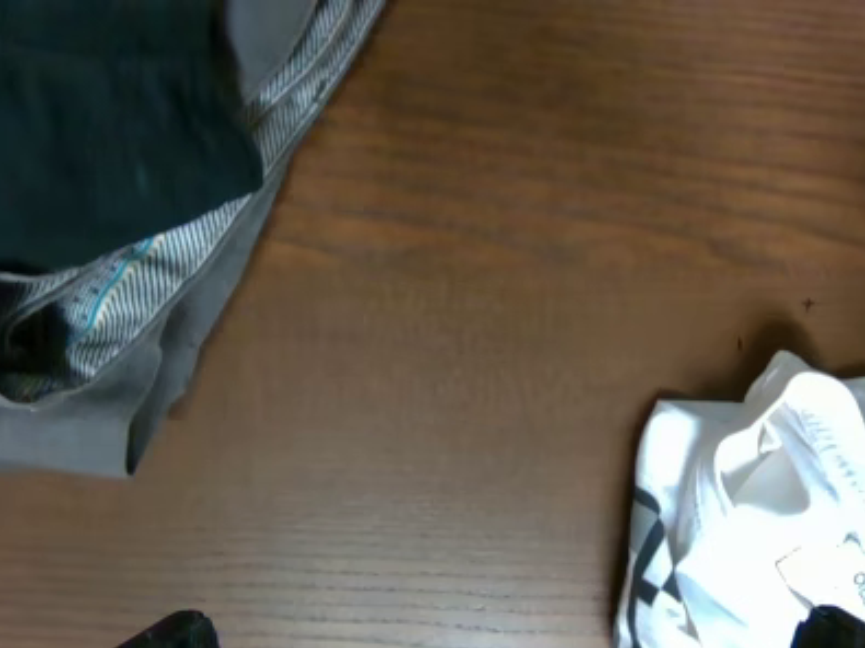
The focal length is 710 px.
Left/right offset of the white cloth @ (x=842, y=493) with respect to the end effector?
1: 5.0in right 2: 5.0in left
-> 1
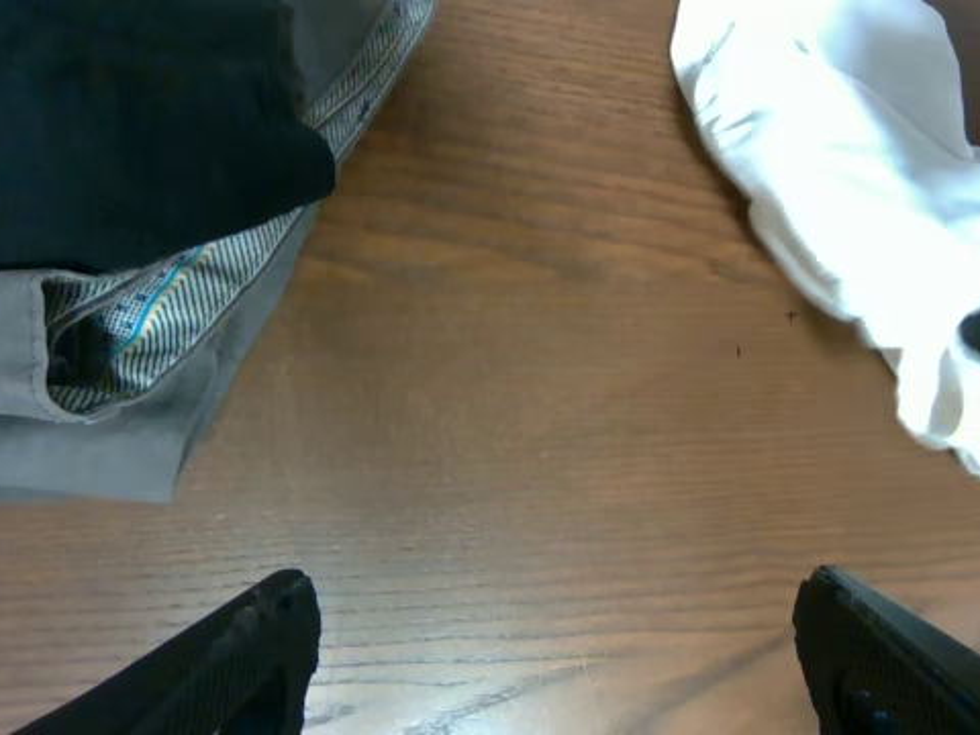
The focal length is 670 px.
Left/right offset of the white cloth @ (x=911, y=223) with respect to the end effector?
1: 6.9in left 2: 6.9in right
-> 2
